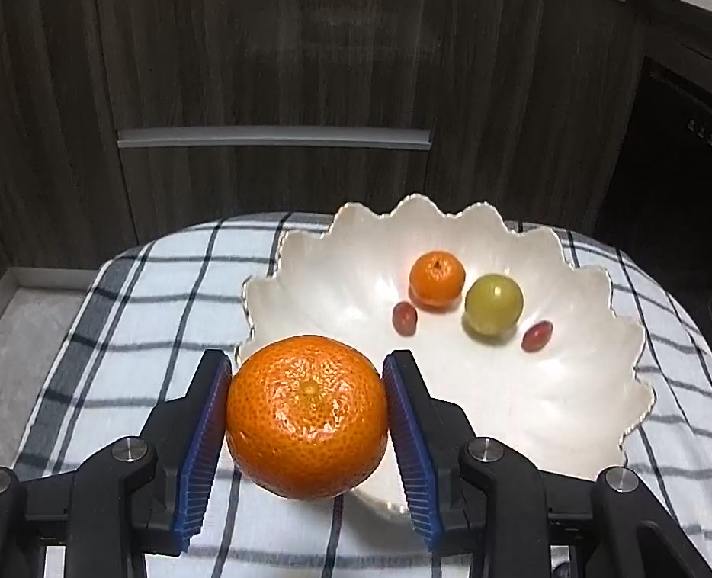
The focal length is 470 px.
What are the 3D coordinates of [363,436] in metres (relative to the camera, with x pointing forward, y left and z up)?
(0.102, -0.002, -0.033)

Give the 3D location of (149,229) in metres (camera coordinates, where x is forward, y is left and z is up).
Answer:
(0.904, 0.428, 0.120)

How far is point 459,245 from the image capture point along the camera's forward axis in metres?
0.41

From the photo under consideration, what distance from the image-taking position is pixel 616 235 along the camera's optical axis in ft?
2.81

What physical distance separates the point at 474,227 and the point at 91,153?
74.5 centimetres

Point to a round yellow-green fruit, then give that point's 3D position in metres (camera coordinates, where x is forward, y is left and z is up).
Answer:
(494, 306), at (0.347, -0.106, -0.014)

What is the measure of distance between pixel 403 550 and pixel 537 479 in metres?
0.22

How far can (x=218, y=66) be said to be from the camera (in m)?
0.70

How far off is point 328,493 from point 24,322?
1134 mm

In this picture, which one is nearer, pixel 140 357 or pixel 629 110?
pixel 140 357

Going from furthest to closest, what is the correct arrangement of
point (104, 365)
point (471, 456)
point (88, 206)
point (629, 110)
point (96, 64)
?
1. point (88, 206)
2. point (629, 110)
3. point (96, 64)
4. point (104, 365)
5. point (471, 456)

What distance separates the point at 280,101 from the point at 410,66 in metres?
0.23

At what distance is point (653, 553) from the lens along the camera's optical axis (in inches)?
2.17

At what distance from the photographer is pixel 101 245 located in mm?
921

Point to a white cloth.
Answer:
(174,303)

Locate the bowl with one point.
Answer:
(601, 409)

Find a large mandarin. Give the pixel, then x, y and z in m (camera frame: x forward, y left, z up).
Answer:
(306, 415), at (0.100, 0.010, -0.028)

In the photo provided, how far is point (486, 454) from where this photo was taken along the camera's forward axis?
76 mm

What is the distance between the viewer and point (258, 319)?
0.30 meters

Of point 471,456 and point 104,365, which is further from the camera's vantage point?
point 104,365

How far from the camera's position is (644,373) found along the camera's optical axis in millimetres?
347
